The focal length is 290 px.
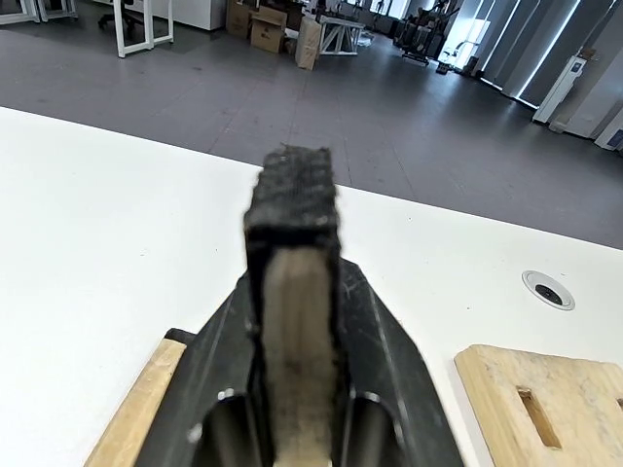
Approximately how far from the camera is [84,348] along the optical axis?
0.18 m

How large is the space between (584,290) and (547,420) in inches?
10.04

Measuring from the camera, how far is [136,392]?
158 millimetres

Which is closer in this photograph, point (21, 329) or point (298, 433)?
point (298, 433)

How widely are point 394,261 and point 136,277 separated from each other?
0.24 m

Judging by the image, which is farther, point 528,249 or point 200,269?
point 528,249

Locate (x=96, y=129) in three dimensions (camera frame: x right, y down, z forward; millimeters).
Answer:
(-271, -150, 371)

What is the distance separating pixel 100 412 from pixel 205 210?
195 mm

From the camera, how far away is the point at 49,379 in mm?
165

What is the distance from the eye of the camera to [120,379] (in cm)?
17.3

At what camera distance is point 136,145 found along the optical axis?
0.37m

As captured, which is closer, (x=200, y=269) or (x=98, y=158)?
(x=200, y=269)

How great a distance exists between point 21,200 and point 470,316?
42.1cm

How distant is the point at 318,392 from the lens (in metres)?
0.06

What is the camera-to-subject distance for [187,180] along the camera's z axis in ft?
1.11

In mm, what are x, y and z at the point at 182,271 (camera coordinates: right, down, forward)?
(-107, 19, 242)

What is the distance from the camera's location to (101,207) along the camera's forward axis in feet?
0.90
